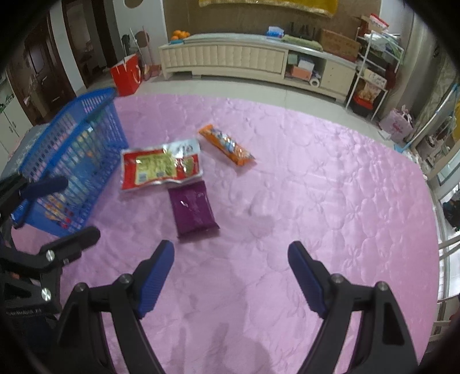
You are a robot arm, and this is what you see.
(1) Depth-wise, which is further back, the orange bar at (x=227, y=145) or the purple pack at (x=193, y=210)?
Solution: the orange bar
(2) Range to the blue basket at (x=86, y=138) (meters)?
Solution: 0.176 m
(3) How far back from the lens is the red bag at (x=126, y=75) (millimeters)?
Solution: 1097 mm
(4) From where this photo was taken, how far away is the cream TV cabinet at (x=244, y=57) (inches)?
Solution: 43.2 in
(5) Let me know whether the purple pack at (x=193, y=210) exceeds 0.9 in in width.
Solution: yep
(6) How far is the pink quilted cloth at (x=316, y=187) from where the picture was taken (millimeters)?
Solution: 251 mm
